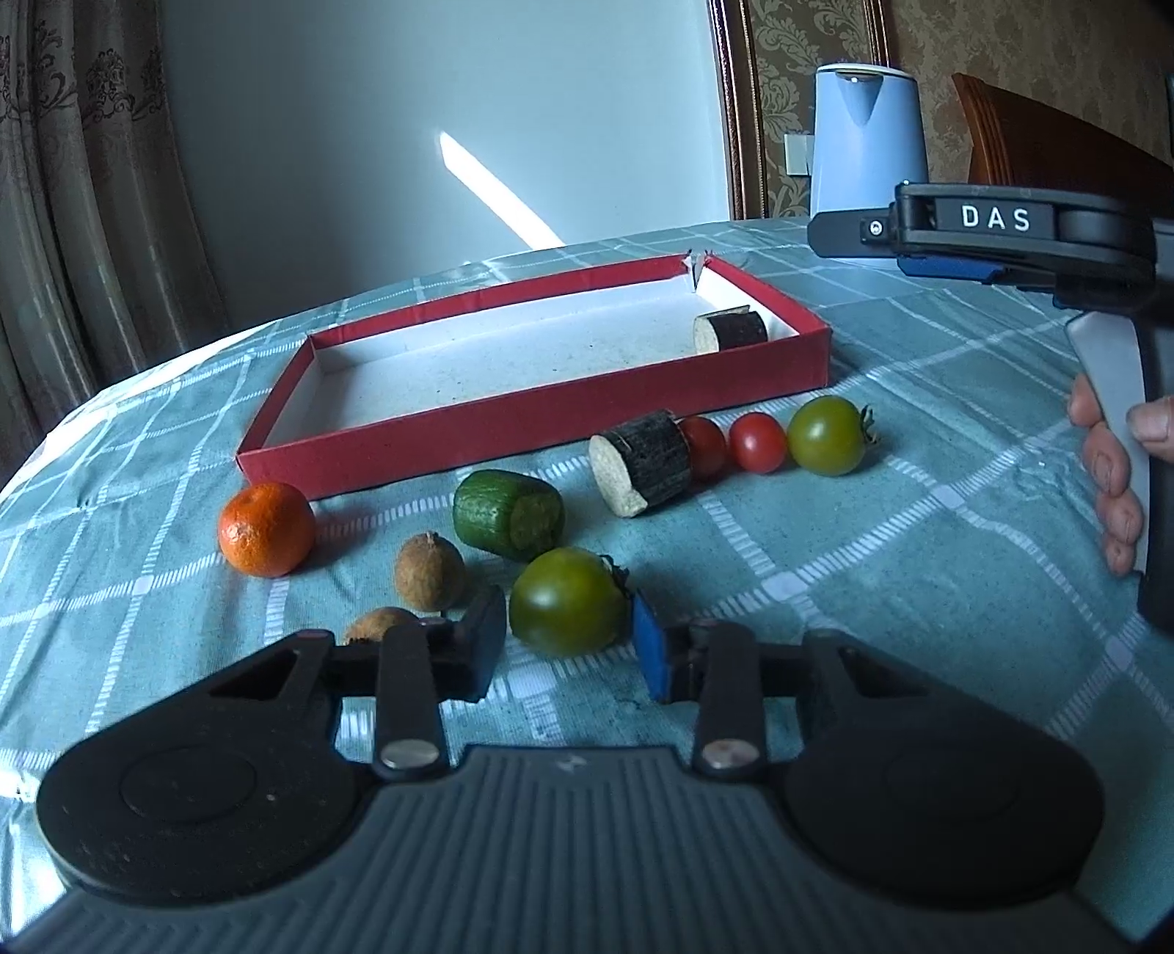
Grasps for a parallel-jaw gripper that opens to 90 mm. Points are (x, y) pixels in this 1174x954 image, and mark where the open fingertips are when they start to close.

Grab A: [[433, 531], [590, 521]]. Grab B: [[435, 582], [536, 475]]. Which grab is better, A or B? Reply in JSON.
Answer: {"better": "A", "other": "blocked"}

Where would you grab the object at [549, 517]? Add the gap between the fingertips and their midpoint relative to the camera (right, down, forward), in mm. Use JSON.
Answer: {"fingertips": [[432, 520], [592, 531]], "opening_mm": 65, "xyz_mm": [-24, 23, 204]}

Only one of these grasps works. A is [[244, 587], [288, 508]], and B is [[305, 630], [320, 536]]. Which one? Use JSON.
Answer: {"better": "A", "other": "finger_hits_object"}

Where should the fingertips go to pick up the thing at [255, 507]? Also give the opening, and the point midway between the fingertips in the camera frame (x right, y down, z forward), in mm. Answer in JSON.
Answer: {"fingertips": [[194, 581], [356, 503]], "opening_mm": 84, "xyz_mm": [-128, 33, 209]}

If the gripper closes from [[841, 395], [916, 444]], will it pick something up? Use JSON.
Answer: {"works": false, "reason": "misses"}

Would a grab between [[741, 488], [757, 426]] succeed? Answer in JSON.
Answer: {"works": true}

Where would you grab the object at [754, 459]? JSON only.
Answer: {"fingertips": [[727, 426], [776, 484]]}

